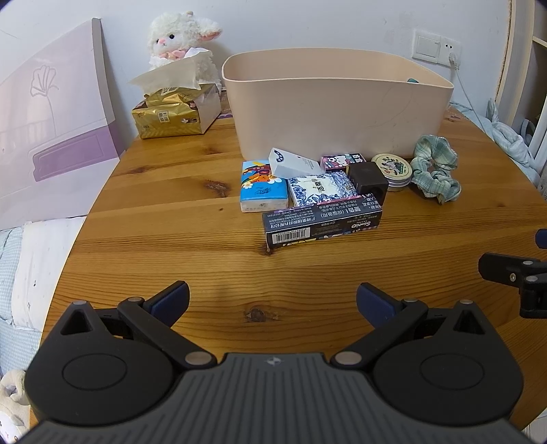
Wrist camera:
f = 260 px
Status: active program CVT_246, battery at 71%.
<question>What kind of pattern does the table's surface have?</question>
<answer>It has a brown wood grain with a few darker knots.</answer>
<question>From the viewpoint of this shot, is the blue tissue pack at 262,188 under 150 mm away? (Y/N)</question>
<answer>N</answer>
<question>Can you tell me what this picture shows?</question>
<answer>A wooden table holds a large open box, a gold tissue box with a plush toy on top, a scrunchie and a group of small packs and boxes, with black gripper parts in the foreground.</answer>
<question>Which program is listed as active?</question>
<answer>CVT_246</answer>
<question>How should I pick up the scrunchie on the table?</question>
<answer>Pinch the fabric gently and lift</answer>
